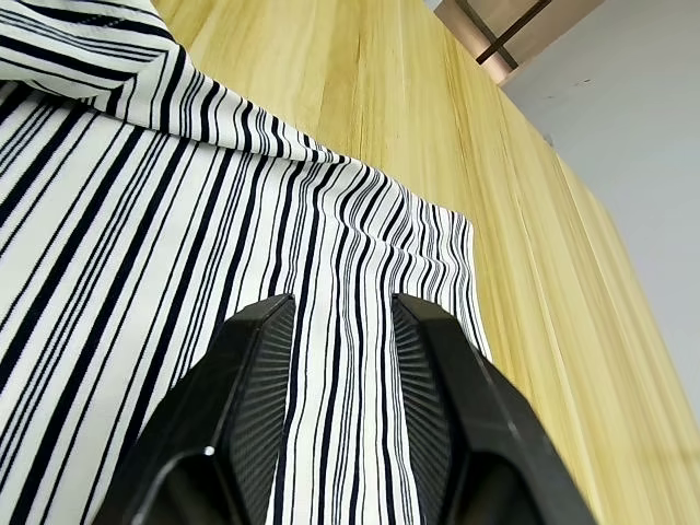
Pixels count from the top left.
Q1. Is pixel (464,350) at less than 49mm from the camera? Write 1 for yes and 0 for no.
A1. 0

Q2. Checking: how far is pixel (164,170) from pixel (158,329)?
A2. 71mm

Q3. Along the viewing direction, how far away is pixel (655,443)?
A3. 406mm

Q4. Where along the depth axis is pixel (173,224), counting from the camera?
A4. 136mm

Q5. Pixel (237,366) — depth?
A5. 63mm

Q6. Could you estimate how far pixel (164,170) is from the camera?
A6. 144mm

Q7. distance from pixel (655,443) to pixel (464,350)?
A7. 528mm

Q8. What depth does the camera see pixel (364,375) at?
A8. 169mm

